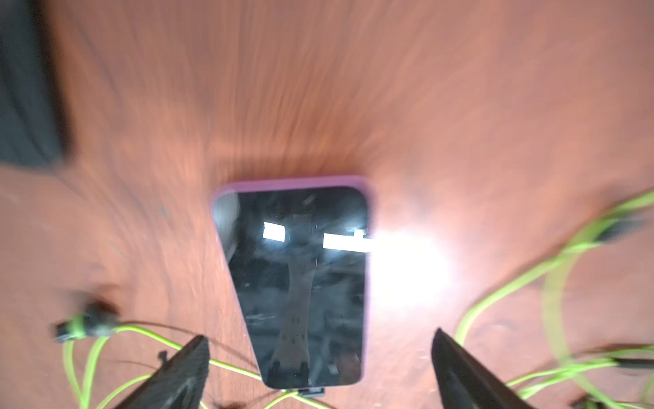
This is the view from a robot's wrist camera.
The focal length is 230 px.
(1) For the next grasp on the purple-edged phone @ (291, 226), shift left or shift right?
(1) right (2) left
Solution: (2) left
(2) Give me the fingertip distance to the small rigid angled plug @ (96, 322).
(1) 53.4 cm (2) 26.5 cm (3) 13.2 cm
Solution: (3) 13.2 cm
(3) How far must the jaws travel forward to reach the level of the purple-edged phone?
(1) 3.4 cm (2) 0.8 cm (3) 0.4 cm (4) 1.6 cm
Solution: (1) 3.4 cm
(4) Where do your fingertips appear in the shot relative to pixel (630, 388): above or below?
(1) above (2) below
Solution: (1) above
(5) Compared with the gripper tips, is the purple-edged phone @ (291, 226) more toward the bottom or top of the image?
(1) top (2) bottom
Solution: (1) top
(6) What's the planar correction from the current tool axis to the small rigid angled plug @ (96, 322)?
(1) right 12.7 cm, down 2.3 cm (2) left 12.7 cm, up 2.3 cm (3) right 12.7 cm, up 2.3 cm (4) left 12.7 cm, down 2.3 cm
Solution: (4) left 12.7 cm, down 2.3 cm
